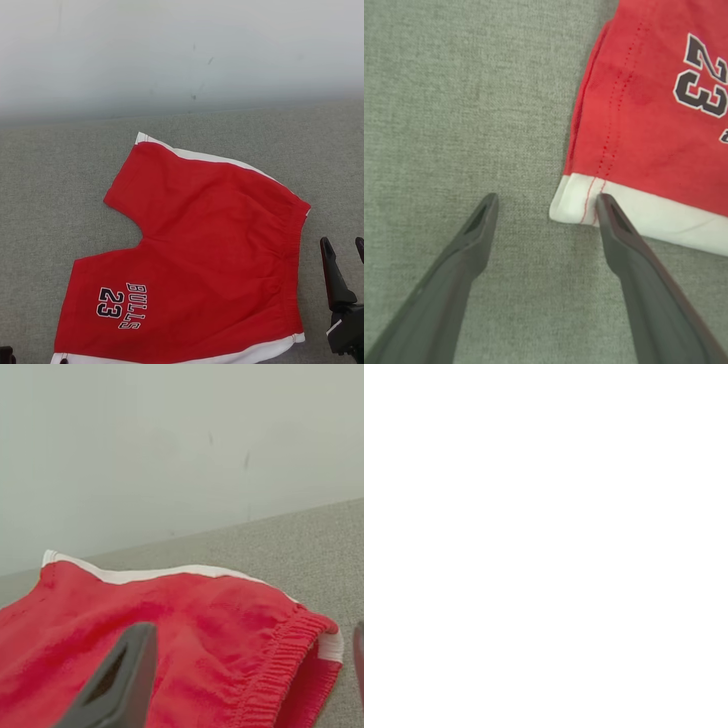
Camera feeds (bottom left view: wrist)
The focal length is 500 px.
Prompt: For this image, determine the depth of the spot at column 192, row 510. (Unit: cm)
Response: 61.5cm

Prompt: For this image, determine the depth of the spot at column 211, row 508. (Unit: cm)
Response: 60.9cm

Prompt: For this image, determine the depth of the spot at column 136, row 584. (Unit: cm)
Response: 35.2cm

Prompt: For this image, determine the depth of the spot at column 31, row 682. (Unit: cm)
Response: 29.6cm

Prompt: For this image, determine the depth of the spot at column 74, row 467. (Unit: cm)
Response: 61.4cm

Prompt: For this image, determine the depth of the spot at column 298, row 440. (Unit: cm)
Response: 54.8cm

